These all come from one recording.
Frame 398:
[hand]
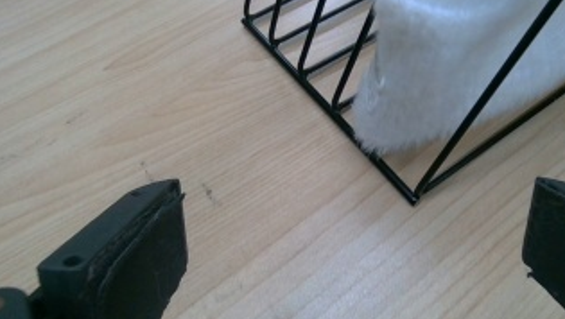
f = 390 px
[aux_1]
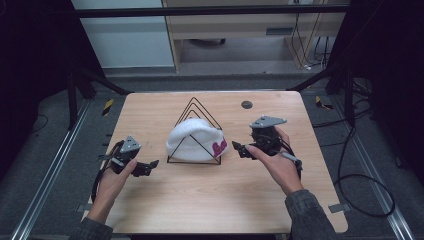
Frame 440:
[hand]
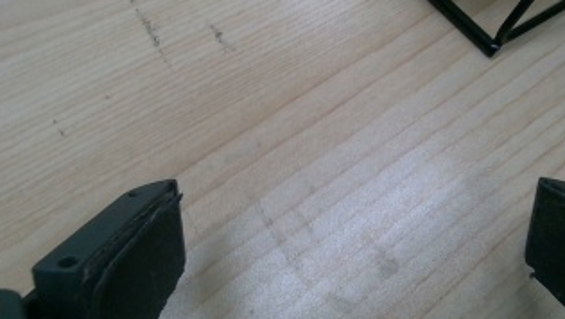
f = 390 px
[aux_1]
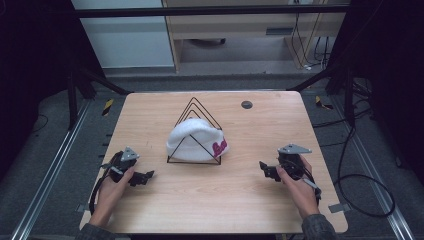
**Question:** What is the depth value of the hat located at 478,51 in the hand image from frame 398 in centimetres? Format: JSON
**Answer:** {"answer_cm": 14.1}

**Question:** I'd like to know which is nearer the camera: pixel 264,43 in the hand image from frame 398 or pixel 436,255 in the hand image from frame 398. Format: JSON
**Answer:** {"answer": "pixel 436,255 in the hand image from frame 398"}

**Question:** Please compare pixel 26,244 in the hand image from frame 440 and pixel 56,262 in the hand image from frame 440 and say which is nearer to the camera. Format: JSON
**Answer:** {"answer": "pixel 56,262 in the hand image from frame 440"}

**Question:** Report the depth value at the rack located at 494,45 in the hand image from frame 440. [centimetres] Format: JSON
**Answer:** {"answer_cm": 13.0}

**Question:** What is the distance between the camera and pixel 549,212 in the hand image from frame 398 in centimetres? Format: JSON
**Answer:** {"answer_cm": 8.1}

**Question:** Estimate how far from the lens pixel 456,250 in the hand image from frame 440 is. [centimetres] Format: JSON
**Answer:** {"answer_cm": 10.6}

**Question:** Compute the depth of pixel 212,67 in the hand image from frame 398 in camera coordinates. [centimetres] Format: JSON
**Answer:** {"answer_cm": 24.0}

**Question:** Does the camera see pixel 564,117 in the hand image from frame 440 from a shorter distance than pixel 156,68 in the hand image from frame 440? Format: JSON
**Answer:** {"answer": true}

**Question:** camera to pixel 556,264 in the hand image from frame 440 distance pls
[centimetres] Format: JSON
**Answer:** {"answer_cm": 7.8}

